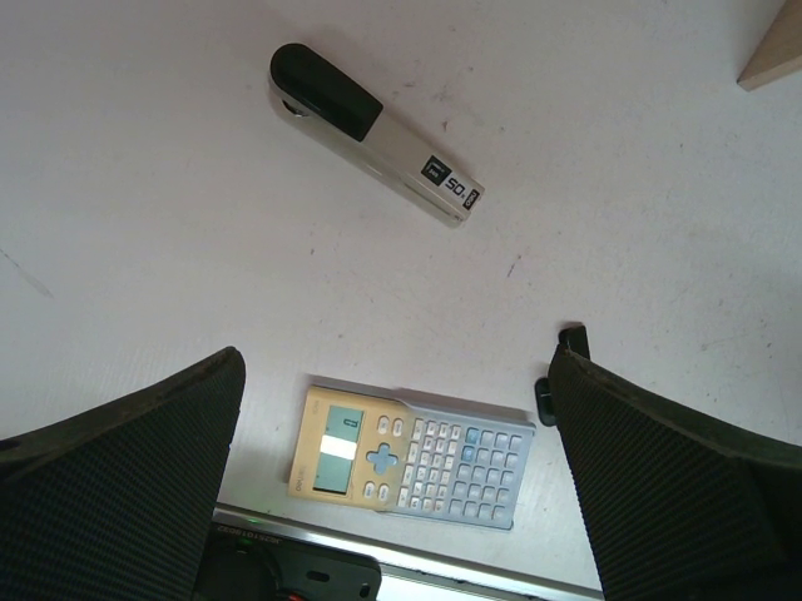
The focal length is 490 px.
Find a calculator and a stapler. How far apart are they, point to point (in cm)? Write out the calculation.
Calculator: at (414, 457), depth ≈ 33.4 cm
Stapler: at (377, 132), depth ≈ 28.3 cm
Offset across the image ≈ 20.5 cm
Depth offset = 33.4 - 28.3 = 5.1 cm
Total distance = √(offset across the image² + depth offset²) = √(20.5² + 5.1²) = 21.1 cm
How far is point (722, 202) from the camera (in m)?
0.364
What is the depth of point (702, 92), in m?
0.355
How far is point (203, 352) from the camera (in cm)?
32.8
